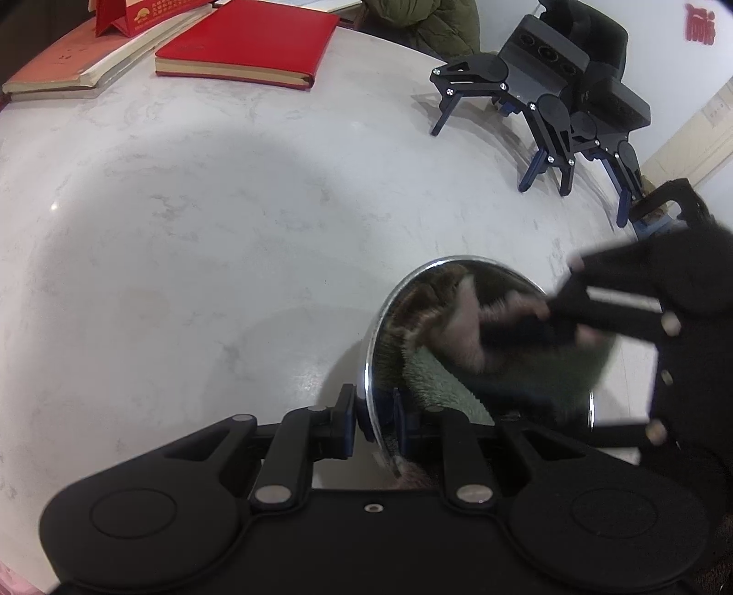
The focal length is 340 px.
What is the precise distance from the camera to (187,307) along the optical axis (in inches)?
6.69

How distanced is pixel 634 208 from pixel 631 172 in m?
0.06

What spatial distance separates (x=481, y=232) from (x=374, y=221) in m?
0.10

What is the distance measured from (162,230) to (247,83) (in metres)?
0.19

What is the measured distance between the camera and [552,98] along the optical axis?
0.28 meters

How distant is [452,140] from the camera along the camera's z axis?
0.32 metres

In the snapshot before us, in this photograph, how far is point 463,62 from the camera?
28.4 centimetres

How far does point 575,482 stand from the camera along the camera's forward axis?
5.6cm

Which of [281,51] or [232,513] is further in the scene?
[281,51]

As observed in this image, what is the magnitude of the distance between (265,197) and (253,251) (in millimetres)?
46

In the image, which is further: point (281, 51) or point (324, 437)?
point (281, 51)

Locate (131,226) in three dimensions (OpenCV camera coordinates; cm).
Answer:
(-15.6, -5.7, 17.4)

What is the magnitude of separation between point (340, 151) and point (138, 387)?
227 mm

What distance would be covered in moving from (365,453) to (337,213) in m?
0.16

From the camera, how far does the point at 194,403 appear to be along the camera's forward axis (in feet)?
0.50

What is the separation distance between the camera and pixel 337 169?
24.7cm

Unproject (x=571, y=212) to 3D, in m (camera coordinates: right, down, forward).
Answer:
(0.237, -0.123, 0.348)

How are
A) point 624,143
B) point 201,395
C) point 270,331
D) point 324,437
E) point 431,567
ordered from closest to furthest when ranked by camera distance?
point 431,567
point 324,437
point 201,395
point 270,331
point 624,143

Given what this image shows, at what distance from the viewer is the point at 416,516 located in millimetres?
54

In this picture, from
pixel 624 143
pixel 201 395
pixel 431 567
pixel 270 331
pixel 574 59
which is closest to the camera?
pixel 431 567

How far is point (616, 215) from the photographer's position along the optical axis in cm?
40.8

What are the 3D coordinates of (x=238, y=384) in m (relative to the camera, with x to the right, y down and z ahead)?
(-0.070, 0.036, 0.164)
